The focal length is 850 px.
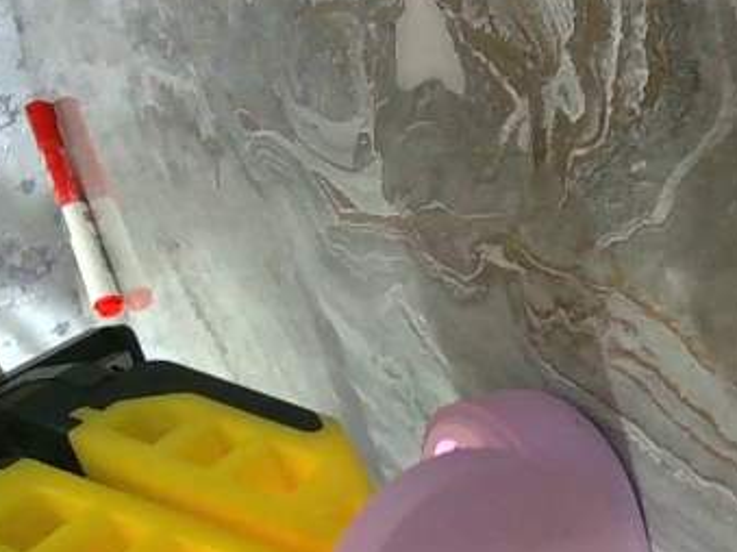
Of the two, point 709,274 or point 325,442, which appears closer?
point 709,274

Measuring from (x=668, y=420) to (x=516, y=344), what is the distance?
0.03m

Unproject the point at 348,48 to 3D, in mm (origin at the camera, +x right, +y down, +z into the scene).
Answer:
(-3, -44, 167)

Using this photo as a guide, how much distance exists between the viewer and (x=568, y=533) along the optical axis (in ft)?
0.33

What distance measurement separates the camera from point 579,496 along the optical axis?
0.345ft

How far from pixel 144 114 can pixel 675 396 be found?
0.26 meters

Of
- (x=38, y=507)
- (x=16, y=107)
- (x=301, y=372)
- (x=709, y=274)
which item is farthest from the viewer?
(x=16, y=107)

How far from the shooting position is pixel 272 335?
0.25 metres

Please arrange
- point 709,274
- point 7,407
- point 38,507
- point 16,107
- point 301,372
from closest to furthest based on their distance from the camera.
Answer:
1. point 709,274
2. point 38,507
3. point 7,407
4. point 301,372
5. point 16,107

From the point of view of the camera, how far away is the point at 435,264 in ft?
0.51

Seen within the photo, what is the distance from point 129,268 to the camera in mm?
436

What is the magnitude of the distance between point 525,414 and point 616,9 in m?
0.06

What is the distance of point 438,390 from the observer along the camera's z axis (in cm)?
16.6

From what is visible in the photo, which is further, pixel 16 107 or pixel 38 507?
pixel 16 107

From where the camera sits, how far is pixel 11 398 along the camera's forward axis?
0.14 meters

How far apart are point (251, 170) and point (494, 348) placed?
0.368ft

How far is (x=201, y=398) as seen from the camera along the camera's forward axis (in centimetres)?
14.4

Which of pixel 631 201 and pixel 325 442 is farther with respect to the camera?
pixel 325 442

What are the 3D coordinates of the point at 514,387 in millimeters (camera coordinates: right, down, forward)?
(25, 19, 141)

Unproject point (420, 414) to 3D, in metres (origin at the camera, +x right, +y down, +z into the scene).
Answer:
(0.011, 0.029, 0.175)

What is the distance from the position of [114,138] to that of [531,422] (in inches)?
12.27

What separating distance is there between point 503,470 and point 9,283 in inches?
25.44

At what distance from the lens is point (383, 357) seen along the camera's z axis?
0.19 m
